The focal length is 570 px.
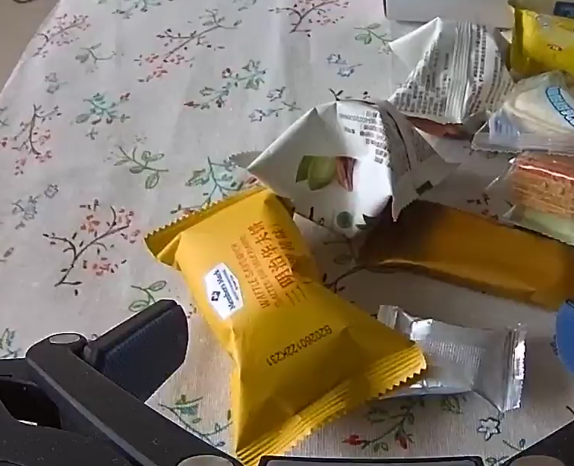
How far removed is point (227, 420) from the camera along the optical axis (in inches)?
8.53

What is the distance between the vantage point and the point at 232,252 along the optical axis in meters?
0.21

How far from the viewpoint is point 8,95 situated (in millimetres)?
363

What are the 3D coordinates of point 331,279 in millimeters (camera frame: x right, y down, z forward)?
(19, 20, 247)

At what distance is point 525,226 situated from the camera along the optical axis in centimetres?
23.1

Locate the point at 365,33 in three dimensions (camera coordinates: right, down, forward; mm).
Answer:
(49, -128, 344)

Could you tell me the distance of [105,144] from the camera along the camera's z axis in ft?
1.05

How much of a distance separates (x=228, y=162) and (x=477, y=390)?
0.17 m

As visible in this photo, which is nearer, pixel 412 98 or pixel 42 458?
pixel 42 458

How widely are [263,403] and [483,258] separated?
110 mm

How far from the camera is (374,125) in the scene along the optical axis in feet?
0.71

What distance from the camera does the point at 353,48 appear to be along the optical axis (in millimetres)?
338

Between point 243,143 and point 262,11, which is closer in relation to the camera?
point 243,143

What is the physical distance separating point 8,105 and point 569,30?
1.206 ft

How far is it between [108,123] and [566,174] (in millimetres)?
256

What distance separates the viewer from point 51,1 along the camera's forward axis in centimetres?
108.2

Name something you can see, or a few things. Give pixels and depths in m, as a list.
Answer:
- small silver packet (459, 357): 0.198 m
- yellow waffle packet (288, 319): 0.192 m

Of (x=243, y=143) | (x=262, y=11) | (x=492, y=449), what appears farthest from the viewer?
(x=262, y=11)
